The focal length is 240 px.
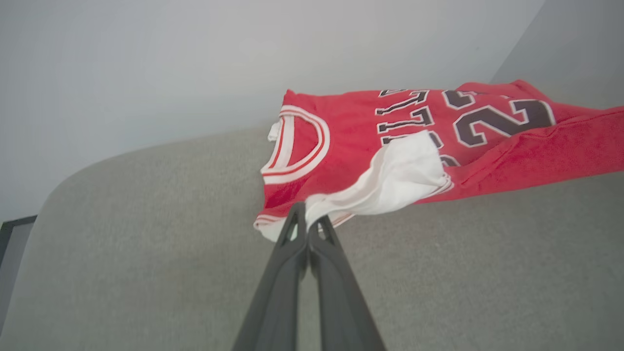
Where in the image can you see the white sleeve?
(404,176)

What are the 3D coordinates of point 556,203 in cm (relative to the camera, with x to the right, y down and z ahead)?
(26.6, 3.8, 24.6)

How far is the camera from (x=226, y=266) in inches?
8.75

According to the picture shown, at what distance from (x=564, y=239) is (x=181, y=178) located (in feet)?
1.355

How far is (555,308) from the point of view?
0.197 m

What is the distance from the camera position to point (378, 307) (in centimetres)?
20.2

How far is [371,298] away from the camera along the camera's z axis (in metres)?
0.206

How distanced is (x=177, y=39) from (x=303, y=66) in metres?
0.216

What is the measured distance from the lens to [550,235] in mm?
228

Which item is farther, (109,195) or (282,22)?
(282,22)

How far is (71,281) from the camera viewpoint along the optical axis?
0.221 meters

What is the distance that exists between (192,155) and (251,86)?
0.761 ft

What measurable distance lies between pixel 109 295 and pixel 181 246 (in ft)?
0.243

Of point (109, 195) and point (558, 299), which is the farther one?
point (109, 195)

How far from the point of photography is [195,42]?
38.4 centimetres

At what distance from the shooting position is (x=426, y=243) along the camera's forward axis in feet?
0.747

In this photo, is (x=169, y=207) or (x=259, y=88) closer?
(x=169, y=207)

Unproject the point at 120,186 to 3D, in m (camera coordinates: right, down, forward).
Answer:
(-0.226, 0.021, 0.277)
